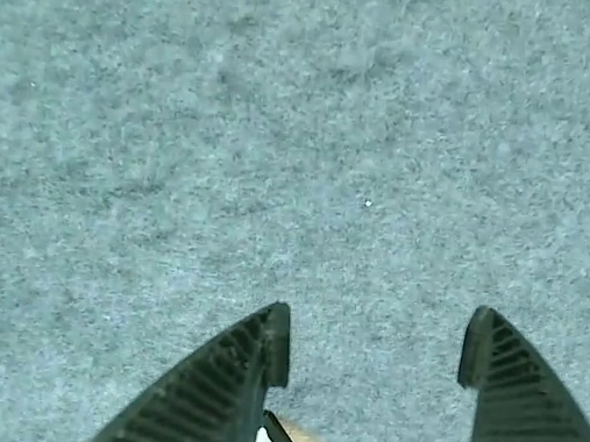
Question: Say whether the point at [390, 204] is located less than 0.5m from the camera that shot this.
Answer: yes

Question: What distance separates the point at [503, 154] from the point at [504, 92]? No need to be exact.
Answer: about 0.02m

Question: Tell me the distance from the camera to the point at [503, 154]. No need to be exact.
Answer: about 0.20m

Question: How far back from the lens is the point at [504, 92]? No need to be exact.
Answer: about 0.19m

